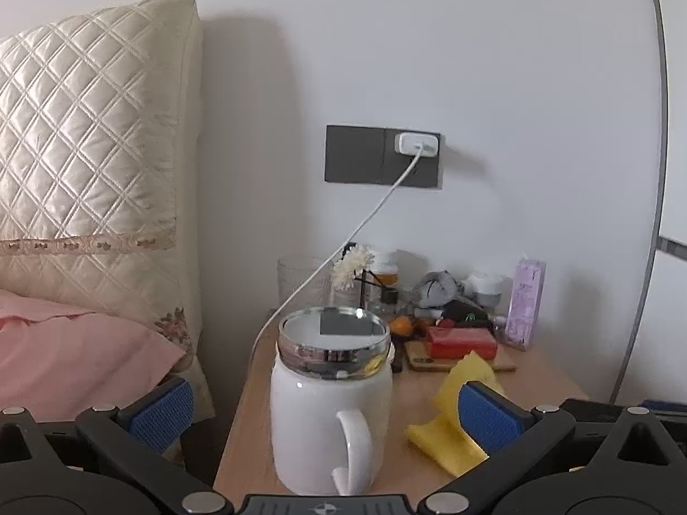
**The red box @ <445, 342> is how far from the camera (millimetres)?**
483 mm.

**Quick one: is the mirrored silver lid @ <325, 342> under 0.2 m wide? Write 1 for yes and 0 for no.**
1

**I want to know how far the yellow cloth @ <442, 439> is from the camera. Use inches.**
13.0 in.

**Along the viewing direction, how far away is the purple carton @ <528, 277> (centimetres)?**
50.4 cm.

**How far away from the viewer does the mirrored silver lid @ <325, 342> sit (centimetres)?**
25.7 cm.

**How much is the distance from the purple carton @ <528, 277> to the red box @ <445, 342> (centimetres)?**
15.0 cm.

